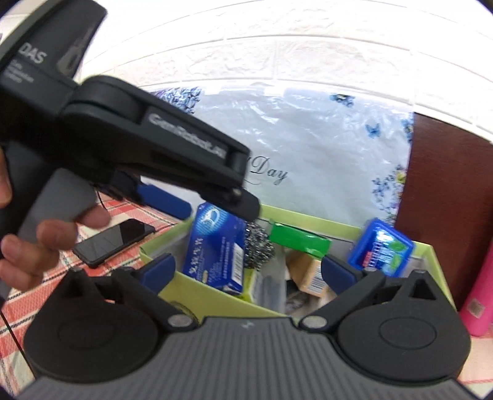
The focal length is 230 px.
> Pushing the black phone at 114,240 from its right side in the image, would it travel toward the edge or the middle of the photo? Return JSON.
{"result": "the edge"}
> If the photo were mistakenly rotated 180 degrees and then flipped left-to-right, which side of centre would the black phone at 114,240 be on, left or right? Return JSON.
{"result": "left"}
